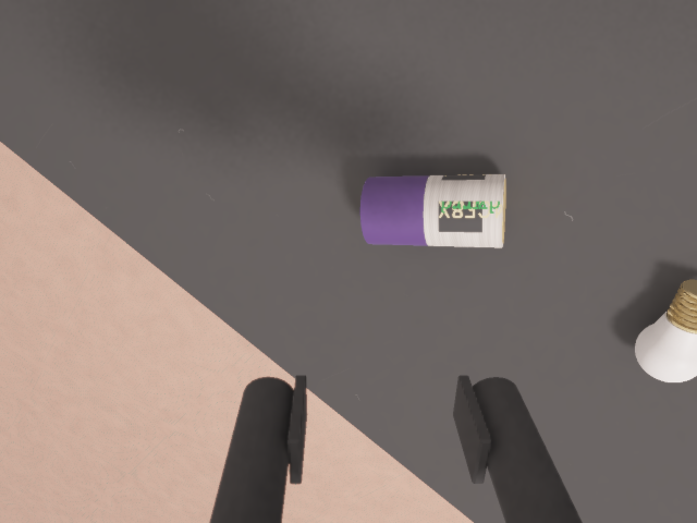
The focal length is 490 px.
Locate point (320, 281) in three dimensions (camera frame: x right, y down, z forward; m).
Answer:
(-0.013, 0.010, 0.234)

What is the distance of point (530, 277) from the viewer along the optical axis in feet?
0.65

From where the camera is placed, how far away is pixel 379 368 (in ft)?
0.82

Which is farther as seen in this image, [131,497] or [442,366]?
[131,497]

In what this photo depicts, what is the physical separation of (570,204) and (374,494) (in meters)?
1.38

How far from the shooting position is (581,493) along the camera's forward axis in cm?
25.2

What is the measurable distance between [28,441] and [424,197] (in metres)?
2.26

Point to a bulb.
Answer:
(672, 339)

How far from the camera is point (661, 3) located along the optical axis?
14.2 cm

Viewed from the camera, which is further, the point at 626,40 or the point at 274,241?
the point at 274,241

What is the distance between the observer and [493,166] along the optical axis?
181 mm

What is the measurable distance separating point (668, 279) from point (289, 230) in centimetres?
15.3

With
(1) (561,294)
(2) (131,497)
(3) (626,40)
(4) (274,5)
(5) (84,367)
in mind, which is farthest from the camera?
(2) (131,497)

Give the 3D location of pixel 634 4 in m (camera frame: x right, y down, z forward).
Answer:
(0.084, -0.075, 0.144)

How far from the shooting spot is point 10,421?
73.23 inches

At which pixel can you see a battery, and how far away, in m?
[435,210], 0.170 m

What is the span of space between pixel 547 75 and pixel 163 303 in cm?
122.1

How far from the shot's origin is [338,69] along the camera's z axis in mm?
180

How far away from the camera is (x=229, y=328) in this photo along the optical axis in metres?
1.22
